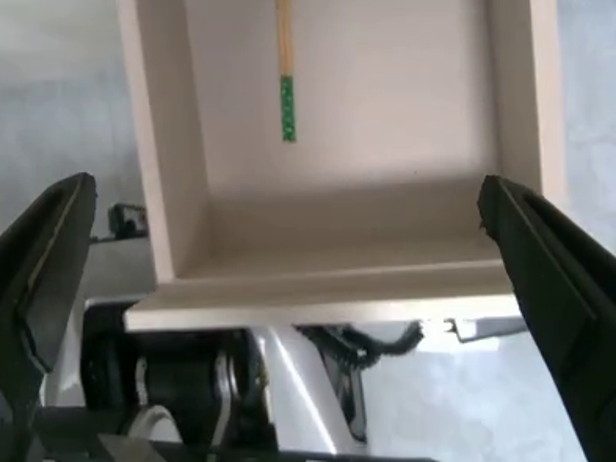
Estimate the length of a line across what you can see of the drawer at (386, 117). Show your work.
Physical span ≈ 33.8 cm
Edge pixels: (135, 128), (560, 111)
Apparent span = √((560 - 135)² + (128 - 111)²) = 425 px
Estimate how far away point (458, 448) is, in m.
0.911
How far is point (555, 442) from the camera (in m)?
0.874
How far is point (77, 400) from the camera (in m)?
0.844
